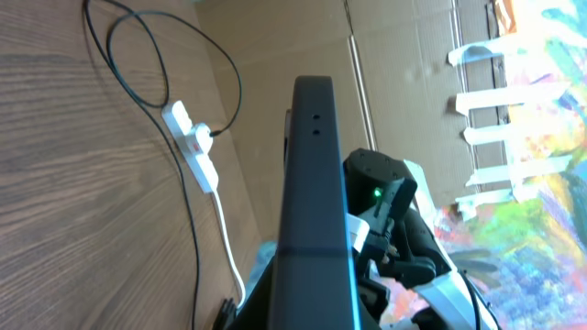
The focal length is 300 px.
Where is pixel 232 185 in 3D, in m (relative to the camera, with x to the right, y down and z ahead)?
(-0.179, 0.058, 0.865)

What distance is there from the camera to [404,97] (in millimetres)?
920

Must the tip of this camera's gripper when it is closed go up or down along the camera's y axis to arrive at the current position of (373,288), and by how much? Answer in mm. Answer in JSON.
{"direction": "down", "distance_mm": 71}

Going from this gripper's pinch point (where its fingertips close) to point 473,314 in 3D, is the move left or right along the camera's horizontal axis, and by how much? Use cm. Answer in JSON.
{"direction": "right", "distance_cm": 23.6}

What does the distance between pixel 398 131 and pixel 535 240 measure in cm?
62.3

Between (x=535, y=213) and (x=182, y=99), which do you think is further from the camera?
(x=535, y=213)

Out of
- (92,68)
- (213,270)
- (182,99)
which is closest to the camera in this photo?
(92,68)

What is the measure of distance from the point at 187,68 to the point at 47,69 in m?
0.427

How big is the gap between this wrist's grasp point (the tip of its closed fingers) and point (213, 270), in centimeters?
58.1

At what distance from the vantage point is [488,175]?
96.7 centimetres

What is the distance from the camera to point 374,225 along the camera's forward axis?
0.718ft

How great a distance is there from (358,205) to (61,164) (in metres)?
0.319

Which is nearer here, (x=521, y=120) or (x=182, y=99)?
(x=182, y=99)

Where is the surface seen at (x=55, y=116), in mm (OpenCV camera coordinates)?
(-265, -54, 327)

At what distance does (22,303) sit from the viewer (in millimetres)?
254

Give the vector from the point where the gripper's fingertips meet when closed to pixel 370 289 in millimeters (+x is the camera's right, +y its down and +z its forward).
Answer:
(66, 72, 158)

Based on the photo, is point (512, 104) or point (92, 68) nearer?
point (92, 68)

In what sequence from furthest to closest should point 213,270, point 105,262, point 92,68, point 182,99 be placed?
point 182,99 → point 213,270 → point 92,68 → point 105,262

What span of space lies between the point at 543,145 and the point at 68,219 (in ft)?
3.959

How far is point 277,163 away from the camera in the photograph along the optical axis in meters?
0.996

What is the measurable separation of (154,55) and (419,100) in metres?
0.744

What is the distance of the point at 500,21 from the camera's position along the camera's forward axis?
856mm

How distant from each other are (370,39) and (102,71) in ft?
2.380

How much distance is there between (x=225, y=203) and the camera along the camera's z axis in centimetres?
77.3

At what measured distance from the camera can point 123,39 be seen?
1.610ft

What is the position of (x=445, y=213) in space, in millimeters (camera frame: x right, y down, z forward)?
(513, 162, 1008)

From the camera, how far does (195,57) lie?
80.9cm
